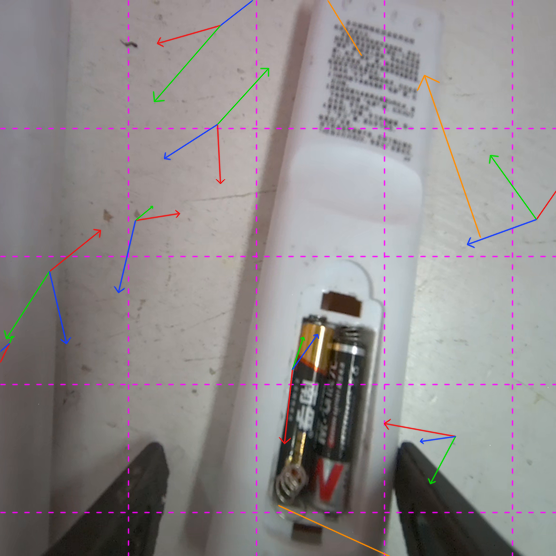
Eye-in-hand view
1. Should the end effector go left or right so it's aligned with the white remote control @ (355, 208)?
right
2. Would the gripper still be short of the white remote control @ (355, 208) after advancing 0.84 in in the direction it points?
yes
